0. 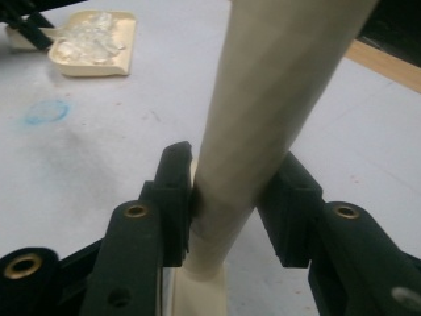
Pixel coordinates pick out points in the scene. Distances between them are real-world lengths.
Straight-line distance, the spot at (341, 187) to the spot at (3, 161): 13.2 in.
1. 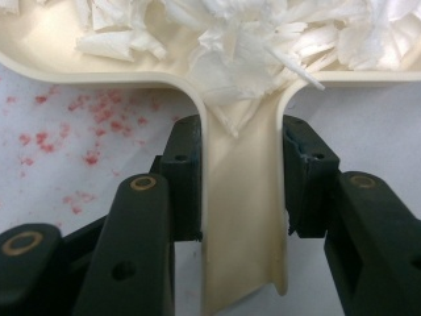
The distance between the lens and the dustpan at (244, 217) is 3.6 in.
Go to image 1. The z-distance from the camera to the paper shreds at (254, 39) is 3.5 in.
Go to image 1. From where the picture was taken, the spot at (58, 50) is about 3.9 in away.
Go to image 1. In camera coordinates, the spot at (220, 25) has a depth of 3.5 in.
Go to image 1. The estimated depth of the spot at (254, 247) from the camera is 3.6 in.
